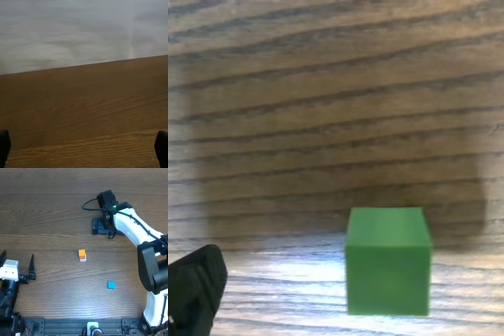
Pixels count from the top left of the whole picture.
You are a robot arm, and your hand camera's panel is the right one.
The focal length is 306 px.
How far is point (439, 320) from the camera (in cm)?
12.9
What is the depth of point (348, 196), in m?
0.114
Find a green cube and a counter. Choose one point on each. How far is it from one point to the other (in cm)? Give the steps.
Green cube: at (388, 259), depth ~ 8.9 cm
Counter: at (352, 85), depth ~ 10.3 cm
Gap across the image ~ 5.6 cm
Depth gap = 10.3 - 8.9 = 1.4 cm
Total distance = sqrt(gap across the image**2 + depth gap**2) = sqrt(5.6**2 + 1.4**2) = 5.8 cm
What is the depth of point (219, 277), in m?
0.096
